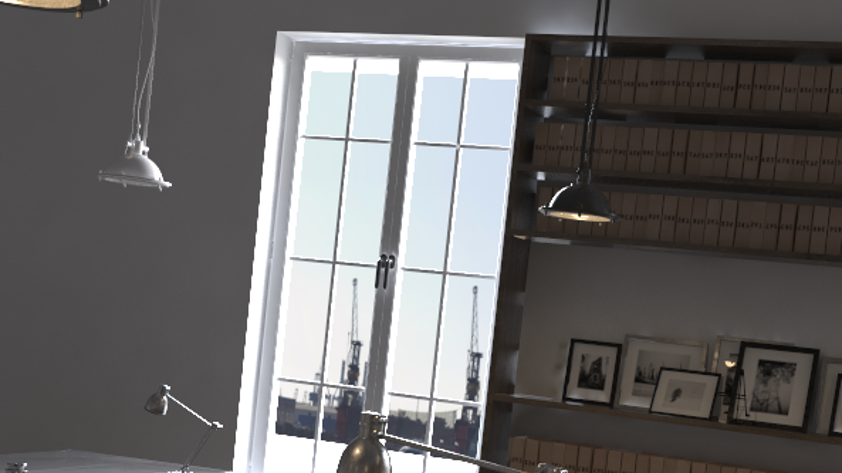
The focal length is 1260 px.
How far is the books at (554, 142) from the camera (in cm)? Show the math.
Opposite edges: (556, 122), (551, 167)
True span ~ 22.2 cm
Span in pixels = sqrt((556 - 551)**2 + (167 - 122)**2) = 45 px
Distance from the camera = focal length * true span / span in pixels = 1260 * 22.2 / 45 = 621.6 cm
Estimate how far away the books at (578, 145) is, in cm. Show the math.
Opposite edges: (580, 122), (574, 168)
True span ~ 22.5 cm
Span in pixels = sqrt((580 - 574)**2 + (168 - 122)**2) = 46 px
Distance from the camera = focal length * true span / span in pixels = 1260 * 22.5 / 46 = 616.3 cm
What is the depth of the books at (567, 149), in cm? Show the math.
Opposite edges: (571, 123), (567, 169)
True span ~ 22.7 cm
Span in pixels = sqrt((571 - 567)**2 + (169 - 123)**2) = 46 px
Distance from the camera = focal length * true span / span in pixels = 1260 * 22.7 / 46 = 621.8 cm
